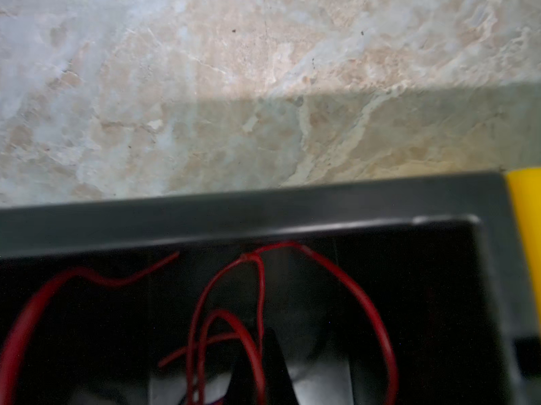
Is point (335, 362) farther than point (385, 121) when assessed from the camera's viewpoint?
No

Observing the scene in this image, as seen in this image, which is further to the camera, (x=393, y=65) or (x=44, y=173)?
(x=393, y=65)

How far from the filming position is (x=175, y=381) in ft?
0.344

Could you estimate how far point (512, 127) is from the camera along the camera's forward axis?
145 mm

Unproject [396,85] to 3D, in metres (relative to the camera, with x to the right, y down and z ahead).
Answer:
(0.075, -0.065, 0.143)

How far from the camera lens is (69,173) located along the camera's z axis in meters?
0.118

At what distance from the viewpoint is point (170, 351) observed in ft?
0.350

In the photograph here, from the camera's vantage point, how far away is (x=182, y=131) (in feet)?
0.418

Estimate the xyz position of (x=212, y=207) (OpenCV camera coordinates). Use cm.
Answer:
(-1.2, 0.1, 4.5)

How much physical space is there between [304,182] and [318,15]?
0.100 metres

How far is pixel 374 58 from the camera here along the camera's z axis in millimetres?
145

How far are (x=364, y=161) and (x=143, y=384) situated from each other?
0.153 m

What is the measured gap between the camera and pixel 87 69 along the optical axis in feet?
0.421

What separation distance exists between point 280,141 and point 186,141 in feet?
0.175

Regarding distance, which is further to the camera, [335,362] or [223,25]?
[223,25]

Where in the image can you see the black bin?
(217, 217)

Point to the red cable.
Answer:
(351, 280)

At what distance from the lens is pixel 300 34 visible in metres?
0.143

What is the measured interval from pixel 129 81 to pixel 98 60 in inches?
0.89
